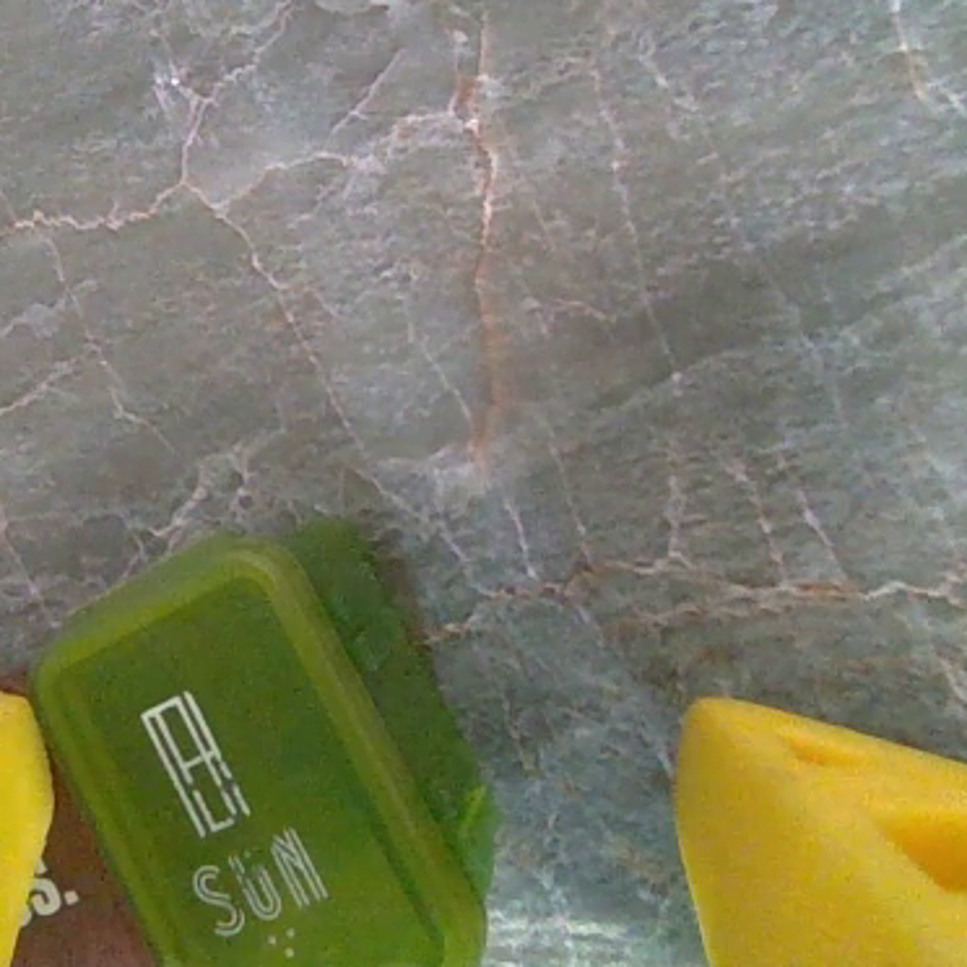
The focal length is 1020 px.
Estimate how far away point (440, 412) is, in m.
0.103
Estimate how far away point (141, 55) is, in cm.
11.3
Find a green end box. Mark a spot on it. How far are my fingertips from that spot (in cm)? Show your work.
Where the fingertips would meet: at (360, 748), depth ≈ 9.3 cm
Green end box: at (256, 739), depth ≈ 9.3 cm
Forward = object depth − fingertip depth = 9.3 − 9.3 = 0.0 cm
Right of the fingertips ≈ -1.0 cm
Down from the fingertips ≈ -0.1 cm
Total distance = √(forward² + right² + down²) = √(0.0² + (-1.0)² + (-0.1)²) = 1.0 cm
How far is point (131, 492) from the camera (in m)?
0.115
